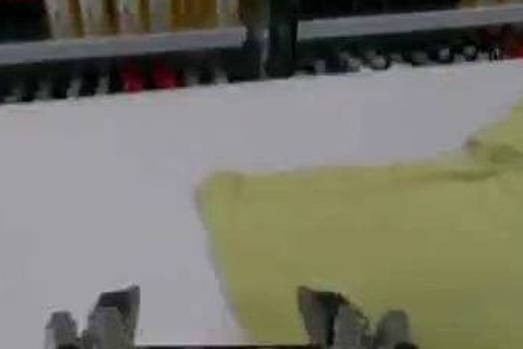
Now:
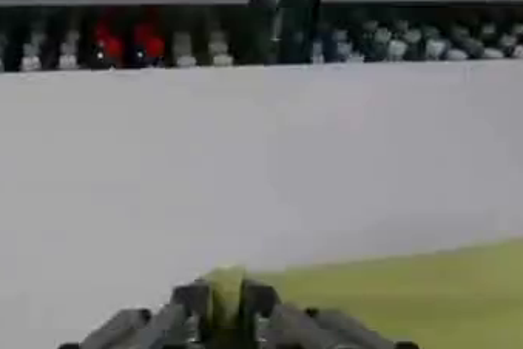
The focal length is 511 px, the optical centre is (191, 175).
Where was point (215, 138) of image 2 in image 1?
[217, 115]
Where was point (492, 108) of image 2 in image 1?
[381, 89]
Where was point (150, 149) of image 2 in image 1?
[180, 123]
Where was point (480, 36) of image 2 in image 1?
[437, 58]
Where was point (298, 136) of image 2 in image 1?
[264, 111]
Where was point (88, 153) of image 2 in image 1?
[146, 128]
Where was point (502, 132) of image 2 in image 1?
[383, 100]
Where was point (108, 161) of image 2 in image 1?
[158, 130]
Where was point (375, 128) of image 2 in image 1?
[310, 104]
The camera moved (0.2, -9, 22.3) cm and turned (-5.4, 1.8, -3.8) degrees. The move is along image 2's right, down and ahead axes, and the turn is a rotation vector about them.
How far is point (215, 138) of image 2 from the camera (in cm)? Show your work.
Same point in image 1: (217, 115)
Lens distortion: small
Corrected for the turn = (217, 115) rotated by (5.4, -1.8, 3.8) degrees = (207, 67)
Parallax in y = 67 − 138 = -71 px
Pixels from centre = 67 − 175 = -108 px
Depth = (focal length × move down − pixels from centre × move ahead) ÷ parallax = (511 × (-9) − (-108) × 22.3) ÷ (-71) = (-4599 − (-2408.4)) ÷ (-71) = -2190.6 ÷ (-71) = 30.9 cm
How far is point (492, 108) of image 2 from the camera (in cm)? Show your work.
Same point in image 1: (381, 89)
Lens distortion: small
Corrected for the turn = (381, 89) rotated by (5.4, -1.8, 3.8) degrees = (373, 52)
Parallax in x = 373 − 492 = -119 px
Pixels from centre = 373 − 191 = 182 px
Depth = (focal length × move right − pixels from centre × move ahead) ÷ parallax = (511 × 0.2 − 182 × 22.3) ÷ (-119) = (102.2 − 4058.6) ÷ (-119) = -3956.4 ÷ (-119) = 33.2 cm
